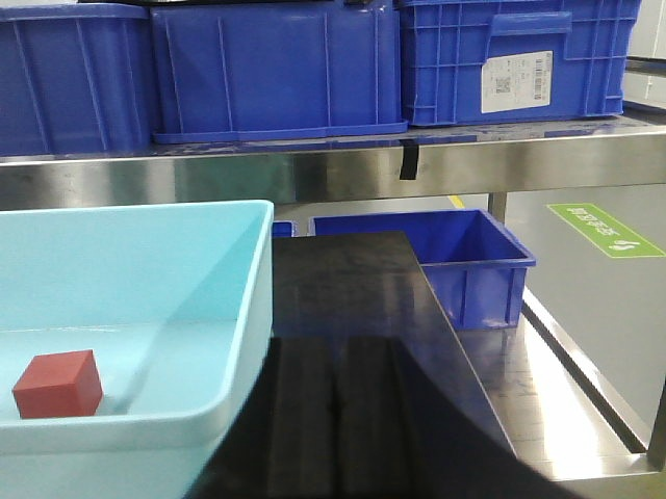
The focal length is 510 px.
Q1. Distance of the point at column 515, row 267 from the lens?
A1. Approx. 1125mm

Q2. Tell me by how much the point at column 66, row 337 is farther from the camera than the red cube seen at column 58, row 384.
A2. Approx. 115mm

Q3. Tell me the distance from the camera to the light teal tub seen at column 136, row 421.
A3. Approx. 188mm

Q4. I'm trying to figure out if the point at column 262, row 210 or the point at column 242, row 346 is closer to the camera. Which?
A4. The point at column 242, row 346

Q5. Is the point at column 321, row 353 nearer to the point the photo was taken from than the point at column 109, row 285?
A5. Yes

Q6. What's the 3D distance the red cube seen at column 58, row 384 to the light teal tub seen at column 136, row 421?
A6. Approx. 137mm

